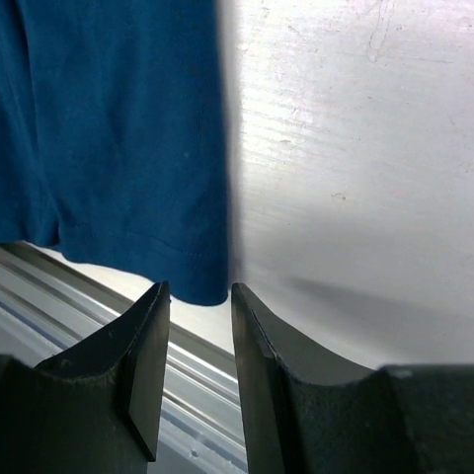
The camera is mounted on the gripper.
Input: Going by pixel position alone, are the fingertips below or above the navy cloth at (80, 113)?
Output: Below.
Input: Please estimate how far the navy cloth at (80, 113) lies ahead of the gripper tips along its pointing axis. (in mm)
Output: About 78 mm.
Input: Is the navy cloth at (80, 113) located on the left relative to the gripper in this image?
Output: Yes.
